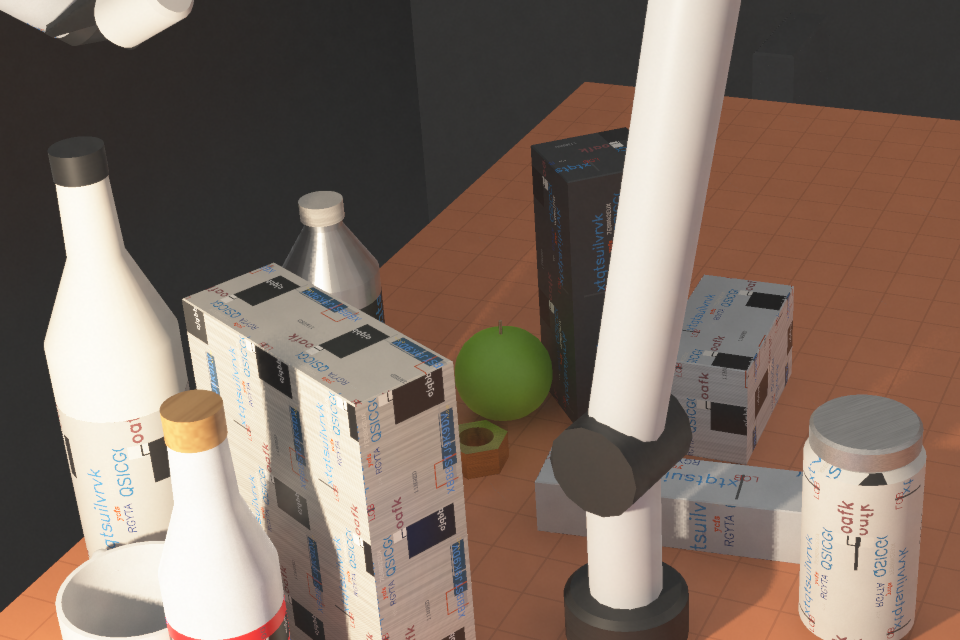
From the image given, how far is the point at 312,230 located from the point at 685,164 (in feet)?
1.287

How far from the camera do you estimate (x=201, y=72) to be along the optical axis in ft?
4.989

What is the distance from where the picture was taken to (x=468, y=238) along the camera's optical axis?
147.9cm

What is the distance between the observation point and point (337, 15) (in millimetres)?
1722

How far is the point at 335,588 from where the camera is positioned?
35.21 inches

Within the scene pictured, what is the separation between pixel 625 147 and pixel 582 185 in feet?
0.191

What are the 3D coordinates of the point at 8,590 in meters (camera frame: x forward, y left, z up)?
(1.386, 0.385, -0.221)

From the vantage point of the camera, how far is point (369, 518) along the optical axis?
83.7 cm

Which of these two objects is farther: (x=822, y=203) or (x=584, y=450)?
(x=822, y=203)

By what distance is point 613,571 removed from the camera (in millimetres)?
948

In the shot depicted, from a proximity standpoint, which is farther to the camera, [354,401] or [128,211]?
[128,211]

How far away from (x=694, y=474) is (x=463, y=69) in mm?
2333

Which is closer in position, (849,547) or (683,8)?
(683,8)

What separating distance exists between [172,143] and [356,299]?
1.386 feet

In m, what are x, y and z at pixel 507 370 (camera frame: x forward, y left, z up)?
(1.172, -0.019, -0.035)

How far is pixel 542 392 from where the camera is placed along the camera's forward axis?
118.9 centimetres

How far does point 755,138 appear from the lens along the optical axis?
5.358 feet
